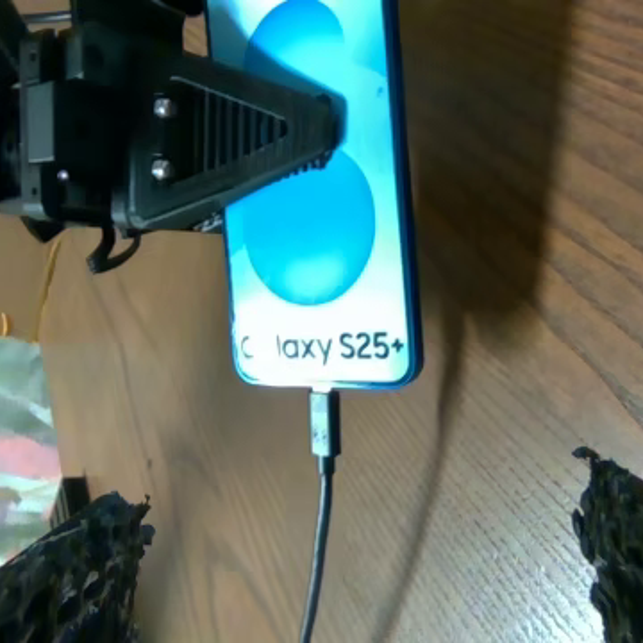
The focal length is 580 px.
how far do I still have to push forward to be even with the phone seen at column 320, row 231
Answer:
About 4.4 inches along the axis.
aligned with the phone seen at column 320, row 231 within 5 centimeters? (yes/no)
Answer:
yes
